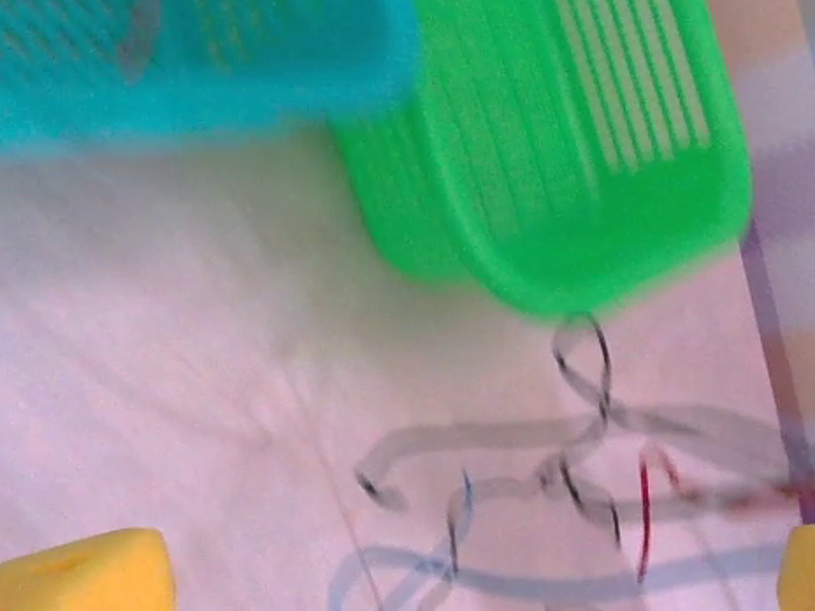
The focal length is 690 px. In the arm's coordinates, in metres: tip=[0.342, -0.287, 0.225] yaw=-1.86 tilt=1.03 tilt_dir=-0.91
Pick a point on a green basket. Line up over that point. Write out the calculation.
Green basket: pixel (562, 162)
Spot straight below the gripper: (59, 548)
Error right in the picture ≈ 0.254 m
Error up in the picture ≈ 0.233 m
Picture right, in the arm's axes = (cos(yaw), sin(yaw)) = (cos(-1.86), sin(-1.86)) = (-0.285, -0.958)
Picture up, in the arm's axes = (-sin(yaw), cos(yaw)) = (0.958, -0.285)
Move = error right × picture right + error up × picture up = 0.254 × (-0.285, -0.958) + 0.233 × (0.958, -0.285) = (0.151, -0.310) m
Goal = tip + move = (0.342, -0.287) + (0.151, -0.310) = (0.493, -0.597) m
Distance to move = √(0.151² + (-0.310)²) = 0.345 m
Lined up before moving (within 0.02 m)? 0.345 ≥ 0.02, so no
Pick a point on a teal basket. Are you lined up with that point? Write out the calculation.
Teal basket: pixel (281, 4)
Spot straight below the gripper: (59, 548)
Error right in the picture ≈ 0.024 m
Error up in the picture ≈ 0.187 m
Picture right, in the arm's axes = (cos(yaw), sin(yaw)) = (cos(-1.86), sin(-1.86)) = (-0.285, -0.958)
Picture up, in the arm's axes = (-sin(yaw), cos(yaw)) = (0.958, -0.285)
Move = error right × picture right + error up × picture up = 0.024 × (-0.285, -0.958) + 0.187 × (0.958, -0.285) = (0.172, -0.076) m
Goal = tip + move = (0.342, -0.287) + (0.172, -0.076) = (0.514, -0.363) m
Distance to move = √(0.172² + (-0.076)²) = 0.188 m
Lined up (within 0.02 m)? 0.188 ≥ 0.02, so no
